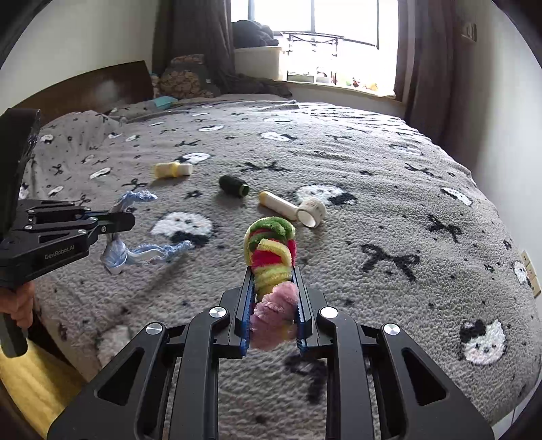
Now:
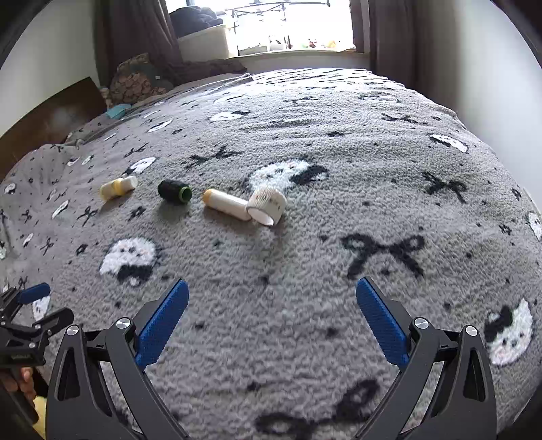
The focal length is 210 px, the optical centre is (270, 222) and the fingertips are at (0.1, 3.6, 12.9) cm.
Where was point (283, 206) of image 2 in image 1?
[323, 216]
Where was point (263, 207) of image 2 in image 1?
[311, 211]
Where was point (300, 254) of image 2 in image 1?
[331, 249]
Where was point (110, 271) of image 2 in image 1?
[163, 234]
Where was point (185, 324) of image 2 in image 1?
[240, 280]
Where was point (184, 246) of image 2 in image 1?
[240, 228]
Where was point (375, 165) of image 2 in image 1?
[392, 202]
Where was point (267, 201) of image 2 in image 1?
[315, 208]
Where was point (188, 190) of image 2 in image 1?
[247, 188]
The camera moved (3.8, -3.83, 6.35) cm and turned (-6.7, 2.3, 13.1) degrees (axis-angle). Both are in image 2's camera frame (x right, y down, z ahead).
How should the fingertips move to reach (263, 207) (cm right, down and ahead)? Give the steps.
In image 1: (311, 211)
Lens distortion: small
With the camera's turn undone = (311, 211) rotated by (6.7, -2.3, -13.1) degrees = (297, 178)
Parallax in x = 297 - 263 = 34 px
Pixels from centre = 297 - 270 = 27 px
Depth = (focal length · move right - pixels from centre · move ahead) / parallax = (210 · 3.8 - 27 · 6.35) / 34 = (798 - 171.45) / 34 = 626.55 / 34 = 18.4 cm
Right of the camera = (x - centre x) · depth / focal length = (263 - 270) · 18.4 / 210 = -0.6 cm
Down from the camera = (y - centre y) · depth / focal length = (207 - 222) · 18.4 / 210 = -1.3 cm
Offset = (right, down, depth) - fingertips = (-0.6, -1.3, 18.4) - (0.1, 3.6, 12.9) = (-0.7, -4.9, 5.5) cm
Between the fingers? no
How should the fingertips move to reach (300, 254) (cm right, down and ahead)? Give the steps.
In image 1: (331, 249)
Lens distortion: small
With the camera's turn undone = (331, 249) rotated by (6.7, -2.3, -13.1) degrees = (323, 211)
Parallax in y = 211 - 254 = -43 px
Pixels from centre = 211 - 222 = -11 px
Depth = (focal length · move down - pixels from centre · move ahead) / parallax = (210 · (-3.83) - (-11) · 6.35) / (-43) = (-804.3 - (-69.85)) / (-43) = -734.45 / (-43) = 17.1 cm
Right of the camera = (x - centre x) · depth / focal length = (300 - 270) · 17.1 / 210 = 2.4 cm
Down from the camera = (y - centre y) · depth / focal length = (254 - 222) · 17.1 / 210 = 2.6 cm
Offset = (right, down, depth) - fingertips = (2.4, 2.6, 17.1) - (0.1, 3.6, 12.9) = (2.3, -1.0, 4.2) cm
Between the fingers? no
